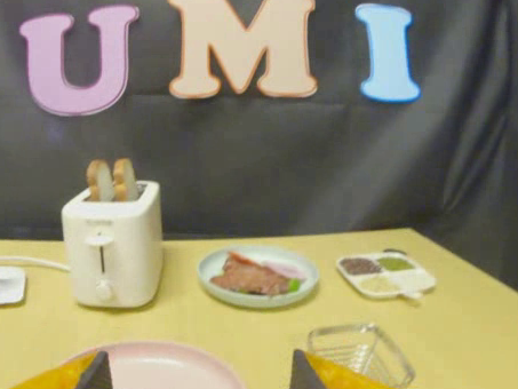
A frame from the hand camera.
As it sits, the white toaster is 169 mm tall.
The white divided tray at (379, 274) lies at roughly 606 mm from the camera.
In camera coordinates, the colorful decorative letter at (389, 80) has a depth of 835 mm.
